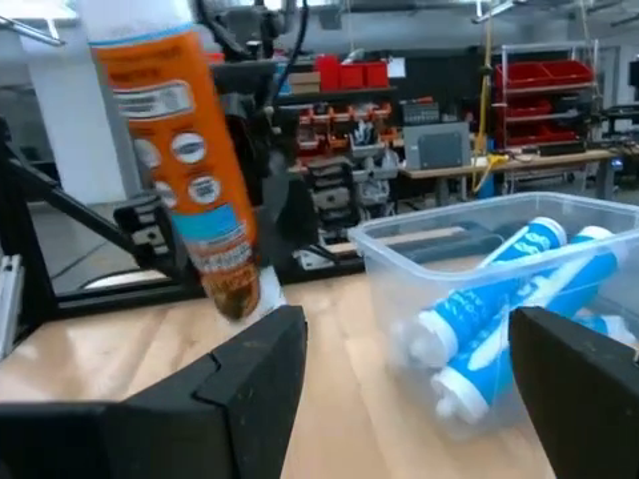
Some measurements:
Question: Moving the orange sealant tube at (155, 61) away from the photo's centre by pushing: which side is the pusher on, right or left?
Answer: right

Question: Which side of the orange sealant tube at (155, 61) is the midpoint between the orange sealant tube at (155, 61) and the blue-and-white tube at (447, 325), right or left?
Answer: right

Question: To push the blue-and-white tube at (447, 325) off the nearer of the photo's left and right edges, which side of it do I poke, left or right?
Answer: left

